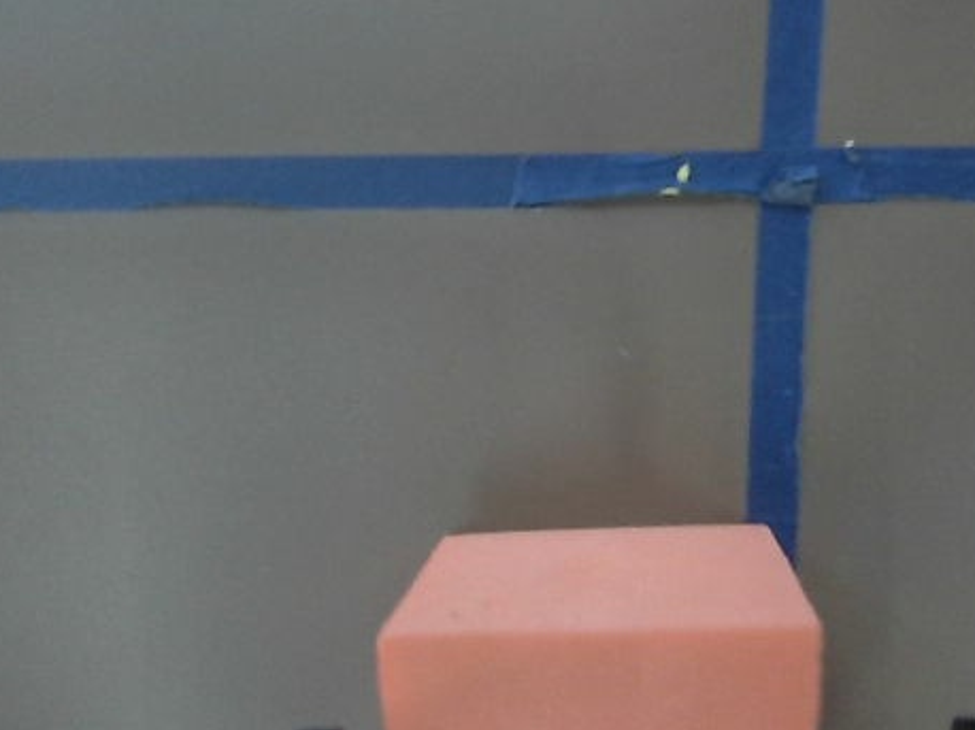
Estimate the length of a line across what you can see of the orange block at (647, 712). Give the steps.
Actual size ≈ 5.8 cm
Opposite edges: (386, 712), (816, 712)
Size in pixels = 816 - 386 = 430 px
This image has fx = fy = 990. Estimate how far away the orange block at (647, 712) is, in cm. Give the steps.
Distance from the camera = focal length × actual size / size in pixels = 990 × 5.8 / 430 = 13.4 cm
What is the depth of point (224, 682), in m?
0.20
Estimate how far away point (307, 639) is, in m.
0.20
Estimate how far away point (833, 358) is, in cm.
18.5
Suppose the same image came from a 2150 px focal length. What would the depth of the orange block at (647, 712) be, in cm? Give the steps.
Distance from the camera = focal length × actual size / size in pixels = 2150 × 5.8 / 430 = 29.0 cm
